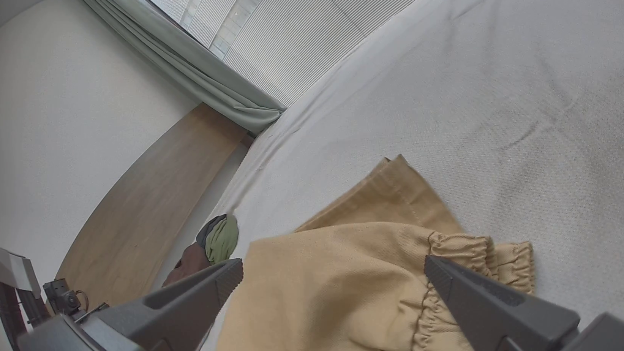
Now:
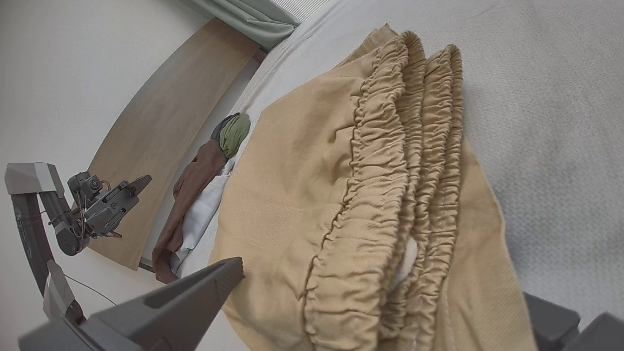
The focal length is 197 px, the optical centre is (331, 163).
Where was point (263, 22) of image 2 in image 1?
[250, 108]
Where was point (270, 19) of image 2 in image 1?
[256, 105]
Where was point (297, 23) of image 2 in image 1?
[282, 108]
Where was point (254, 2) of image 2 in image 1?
[240, 89]
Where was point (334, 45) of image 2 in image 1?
[327, 154]
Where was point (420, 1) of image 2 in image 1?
[426, 106]
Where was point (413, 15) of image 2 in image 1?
[423, 128]
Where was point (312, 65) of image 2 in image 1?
[305, 177]
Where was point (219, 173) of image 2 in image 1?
hidden
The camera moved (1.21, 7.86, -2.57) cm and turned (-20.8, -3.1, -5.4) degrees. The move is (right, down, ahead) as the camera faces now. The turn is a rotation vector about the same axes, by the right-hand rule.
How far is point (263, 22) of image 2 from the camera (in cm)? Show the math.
Match in image 1: (250, 108)
Lens distortion: too large to triangulate
Depth: about 100.5 cm
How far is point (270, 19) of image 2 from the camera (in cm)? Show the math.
Match in image 1: (256, 105)
Lens distortion: too large to triangulate
Depth: about 101.9 cm
